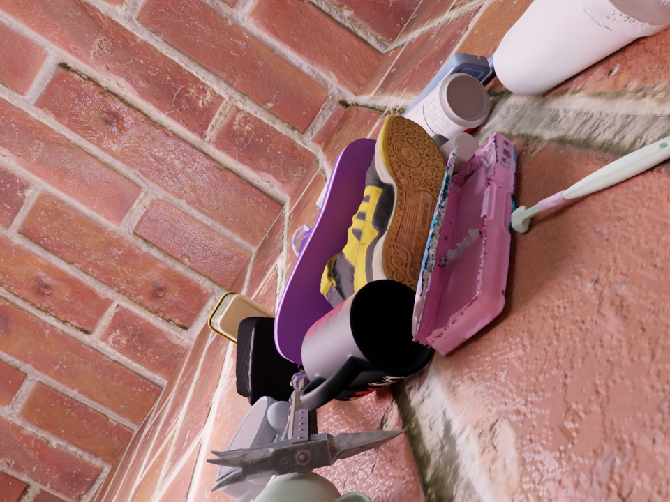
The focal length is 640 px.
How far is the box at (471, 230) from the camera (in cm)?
55.2
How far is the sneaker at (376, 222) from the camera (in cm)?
67.6
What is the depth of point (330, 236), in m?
0.71
